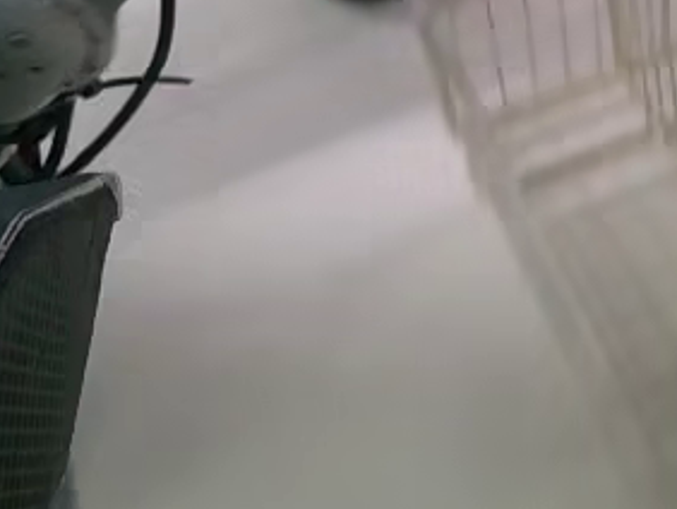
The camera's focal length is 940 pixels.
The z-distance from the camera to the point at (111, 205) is 4.1 inches.
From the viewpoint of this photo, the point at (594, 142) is 13.7 inches away.
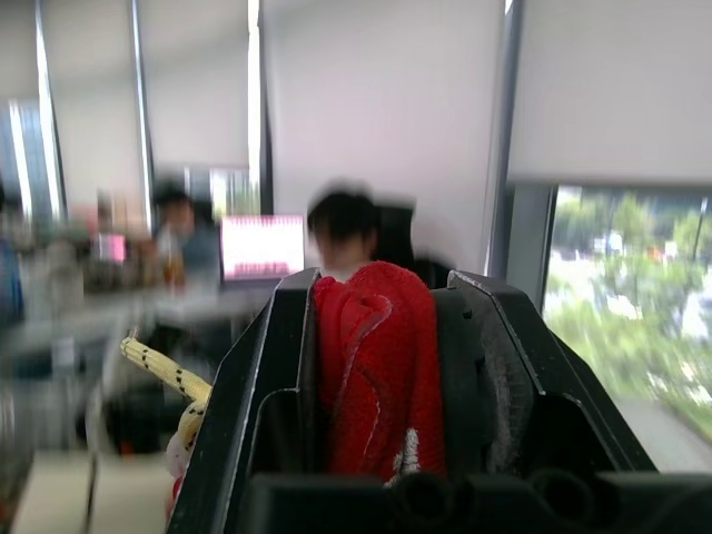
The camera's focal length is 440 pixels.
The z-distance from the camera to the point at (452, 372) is 2.9 inches.
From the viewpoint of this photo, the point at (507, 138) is 42.9 inches away.
